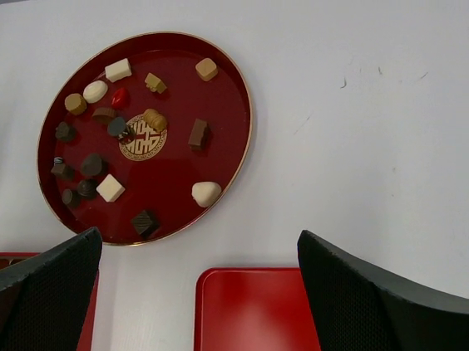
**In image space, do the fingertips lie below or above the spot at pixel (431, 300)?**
Above

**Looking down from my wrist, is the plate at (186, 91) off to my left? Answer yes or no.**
Yes

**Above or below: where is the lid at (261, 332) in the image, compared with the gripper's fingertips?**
Below

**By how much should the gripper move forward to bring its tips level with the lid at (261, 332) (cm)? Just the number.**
3

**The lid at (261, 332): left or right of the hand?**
right

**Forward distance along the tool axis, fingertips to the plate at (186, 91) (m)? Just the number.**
0.31

